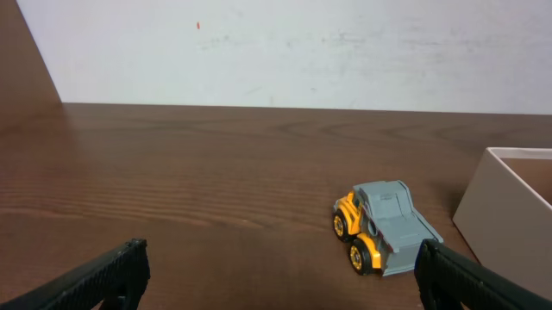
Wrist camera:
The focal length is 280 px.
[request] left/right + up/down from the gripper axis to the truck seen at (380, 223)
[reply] 9.1 centimetres right, 9.0 centimetres down
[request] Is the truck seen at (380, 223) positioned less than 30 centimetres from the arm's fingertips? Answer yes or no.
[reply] yes
